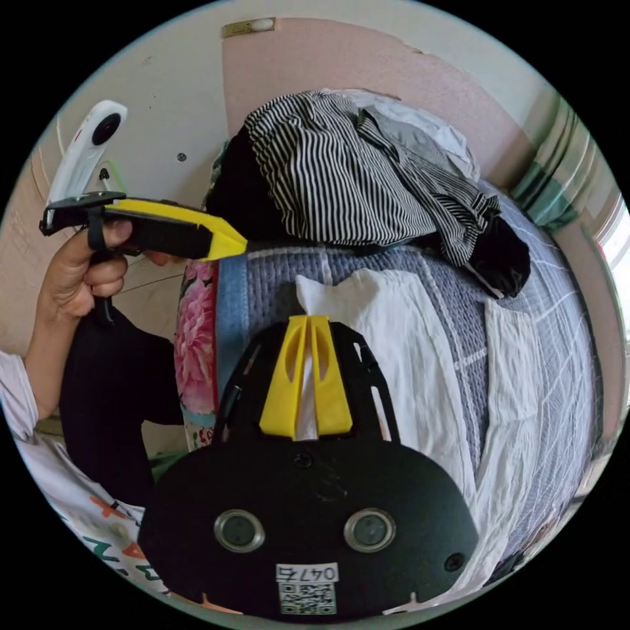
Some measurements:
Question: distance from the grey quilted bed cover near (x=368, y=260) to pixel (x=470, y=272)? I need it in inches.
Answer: I'd say 8.3 inches.

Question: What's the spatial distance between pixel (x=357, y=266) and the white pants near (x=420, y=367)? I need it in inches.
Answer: I get 5.5 inches.

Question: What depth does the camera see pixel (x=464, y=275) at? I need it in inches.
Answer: 9.9 inches or so.

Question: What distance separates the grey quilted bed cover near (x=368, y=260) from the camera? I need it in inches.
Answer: Depth: 8.9 inches.

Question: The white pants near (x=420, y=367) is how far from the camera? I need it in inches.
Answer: I'd estimate 7.0 inches.

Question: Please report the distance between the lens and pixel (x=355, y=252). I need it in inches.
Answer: I'd say 8.9 inches.

